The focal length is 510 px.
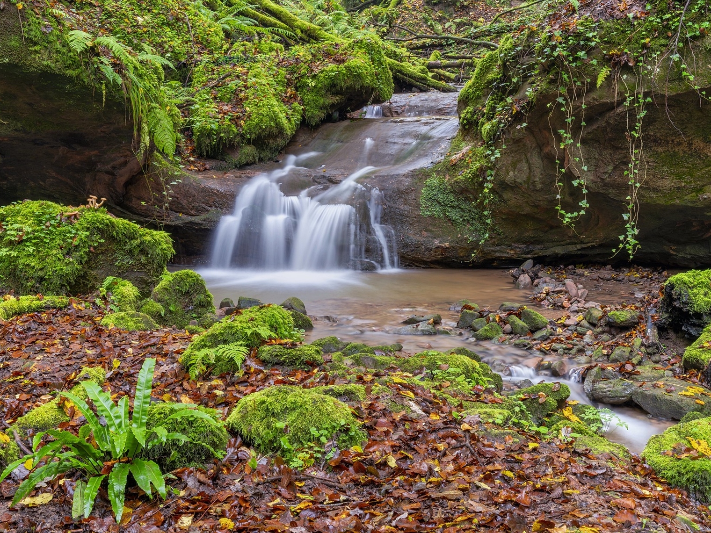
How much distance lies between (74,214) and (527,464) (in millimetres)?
6271

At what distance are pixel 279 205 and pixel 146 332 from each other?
270 inches

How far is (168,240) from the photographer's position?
7.57 m

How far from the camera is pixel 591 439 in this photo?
363cm

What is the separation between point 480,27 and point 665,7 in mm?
13072

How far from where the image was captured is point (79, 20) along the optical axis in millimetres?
7526

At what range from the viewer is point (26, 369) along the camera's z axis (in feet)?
13.1

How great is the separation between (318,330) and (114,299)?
2667mm

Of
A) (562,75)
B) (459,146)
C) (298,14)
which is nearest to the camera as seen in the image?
(562,75)

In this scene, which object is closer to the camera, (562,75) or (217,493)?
(217,493)

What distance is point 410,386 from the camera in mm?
3980

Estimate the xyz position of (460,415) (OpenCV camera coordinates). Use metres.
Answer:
(0.73, 1.04, 3.60)

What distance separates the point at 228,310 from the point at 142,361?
3.42m

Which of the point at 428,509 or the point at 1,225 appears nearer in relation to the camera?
the point at 428,509

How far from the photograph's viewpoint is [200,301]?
22.7ft

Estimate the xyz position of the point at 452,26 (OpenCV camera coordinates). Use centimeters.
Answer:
(440, -1092, 2344)

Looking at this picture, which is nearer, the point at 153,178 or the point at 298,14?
the point at 153,178

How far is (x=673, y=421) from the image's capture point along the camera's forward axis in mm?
4698

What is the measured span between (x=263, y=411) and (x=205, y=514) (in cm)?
78

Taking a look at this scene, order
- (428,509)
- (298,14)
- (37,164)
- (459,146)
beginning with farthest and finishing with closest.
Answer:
(298,14)
(459,146)
(37,164)
(428,509)

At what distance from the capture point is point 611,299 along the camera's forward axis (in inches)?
346

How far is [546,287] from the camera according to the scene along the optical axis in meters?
9.38

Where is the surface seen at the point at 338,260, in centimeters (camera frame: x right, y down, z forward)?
(-38, -14, 1139)
